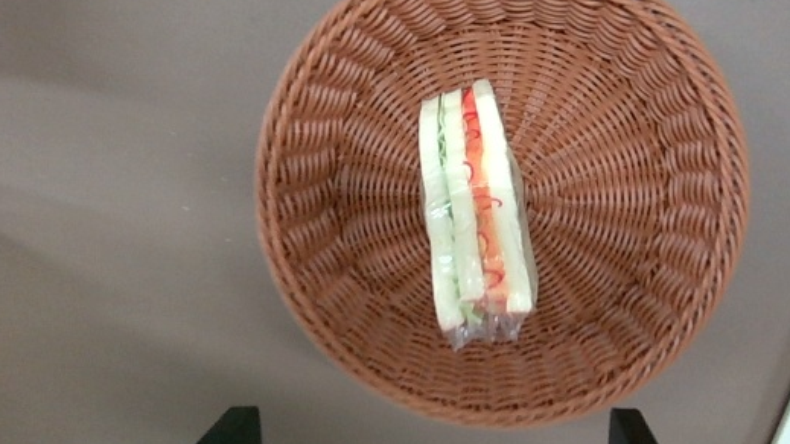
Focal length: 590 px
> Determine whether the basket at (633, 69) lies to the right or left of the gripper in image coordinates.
right
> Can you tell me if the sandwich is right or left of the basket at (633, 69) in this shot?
left
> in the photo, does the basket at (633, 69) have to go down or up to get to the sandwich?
down
